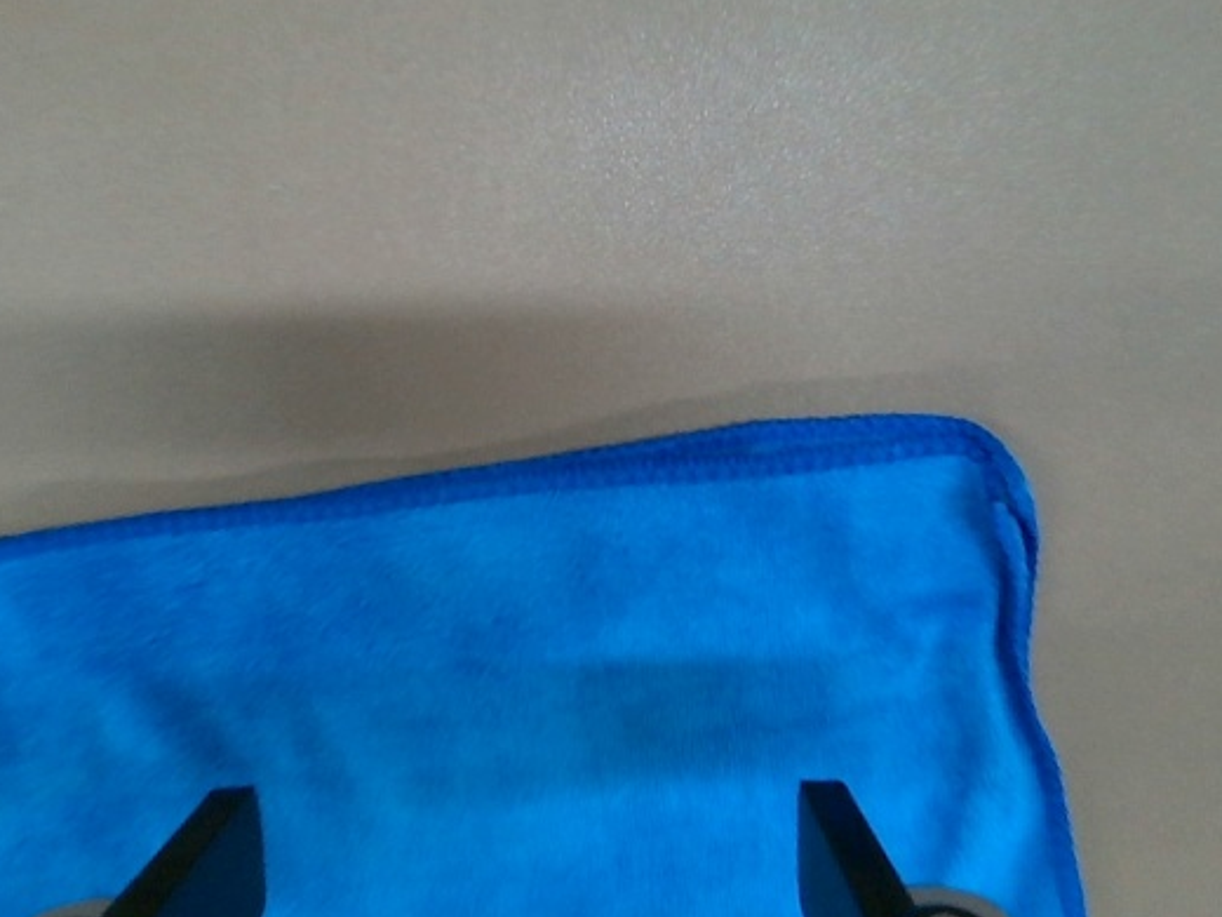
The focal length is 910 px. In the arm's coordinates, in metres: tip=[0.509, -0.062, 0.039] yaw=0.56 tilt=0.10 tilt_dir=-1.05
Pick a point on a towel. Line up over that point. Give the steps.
Towel: at (525, 699)
Going straight down, the gripper lands at: (541, 697)
Gap right in the picture ≈ -0.004 m
Gap up in the picture ≈ -0.001 m
Picture right, in the arm's axes = (cos(yaw), sin(yaw)) = (cos(0.56), sin(0.56)) = (0.847, 0.531)
Picture up, in the arm's axes = (-sin(yaw), cos(yaw)) = (-0.531, 0.847)
Move = gap right × picture right + gap up × picture up = -0.004 × (0.847, 0.531) + (-0.001) × (-0.531, 0.847) = (-0.003, -0.003) m
Target = tip + move = (0.509, -0.062) + (-0.003, -0.003) = (0.506, -0.065) m
Length of the move = √((-0.003)² + (-0.003)²) = 0.004 m
Lined up before the move (within 0.02 m)? 0.004 < 0.02, so yes
